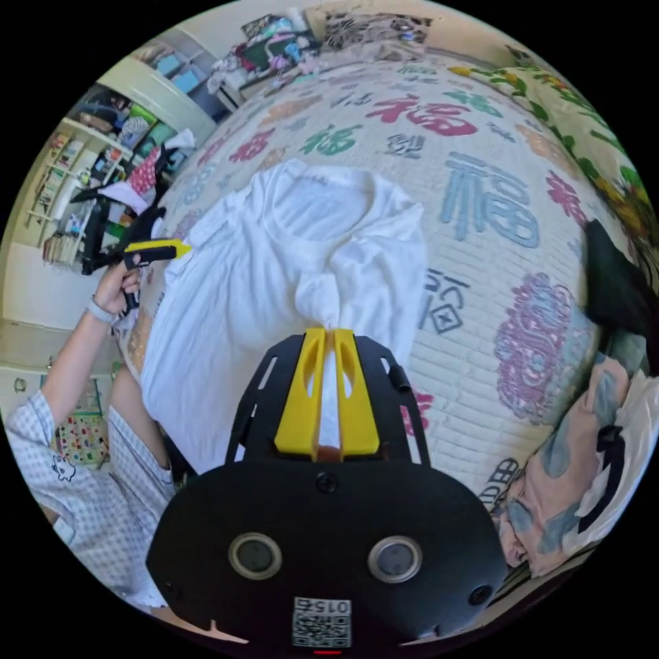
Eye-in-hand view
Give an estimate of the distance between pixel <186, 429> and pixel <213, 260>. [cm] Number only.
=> 28.9
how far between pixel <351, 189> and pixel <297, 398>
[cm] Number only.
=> 23.4
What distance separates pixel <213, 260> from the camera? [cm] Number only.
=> 25.5
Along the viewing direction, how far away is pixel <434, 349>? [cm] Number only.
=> 15.5
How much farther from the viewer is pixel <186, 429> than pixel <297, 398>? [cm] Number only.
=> 18.4
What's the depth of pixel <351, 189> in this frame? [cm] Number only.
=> 19.3
